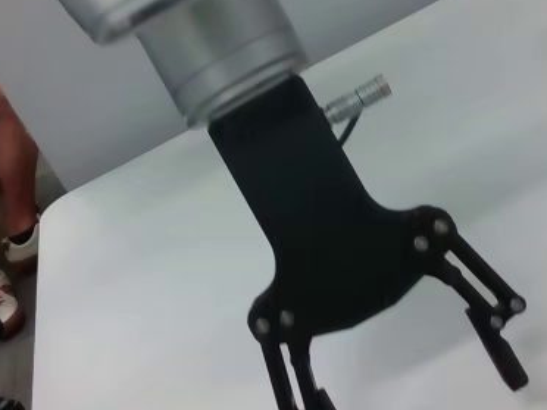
Tell me how far into the scene the spot at pixel [5, 229] sits, measured from the camera.
(A) 7546mm
(B) 4221mm
(C) 2361mm
(C)
How far back from the lens is the spot at pixel [424, 169]?
(A) 129mm
(B) 1171mm
(C) 269mm
(D) 561mm
(D)
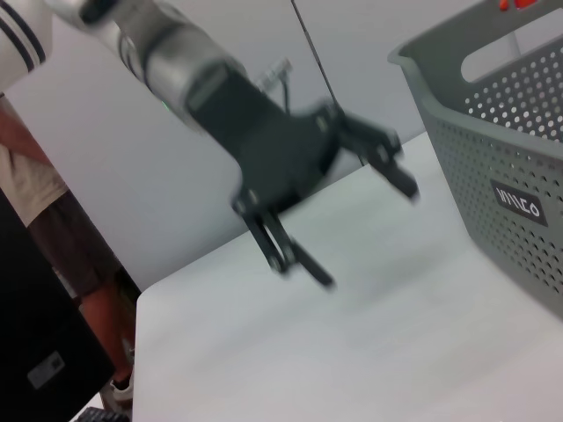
Tell me how far into the scene the spot at pixel [383, 409] sits, measured from the camera.
(A) 724mm
(B) 385mm
(B)
How far back from the lens is the spot at pixel [265, 105]?
(A) 86mm
(B) 183mm
(C) 40mm
(D) 391mm
(D)
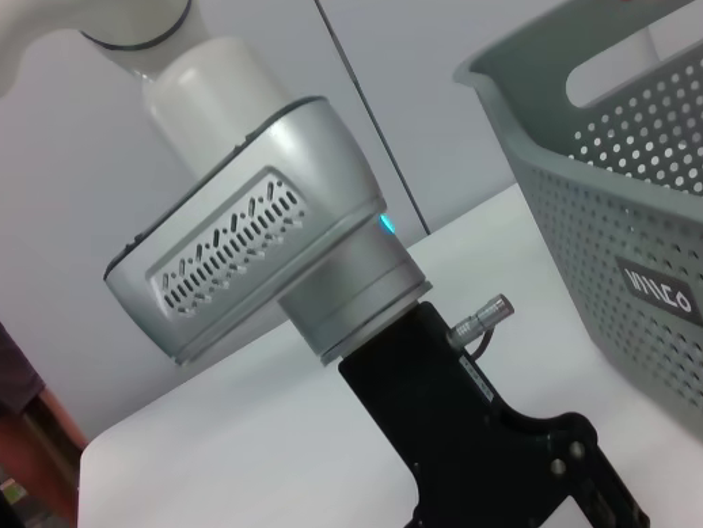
Tell me how far into the scene the spot at pixel [380, 30] sits, measured from the camera.
(A) 746mm
(B) 394mm
(A)
How far back from the lens is the spot at pixel [316, 170]?
(A) 178mm
(B) 295mm
(B)
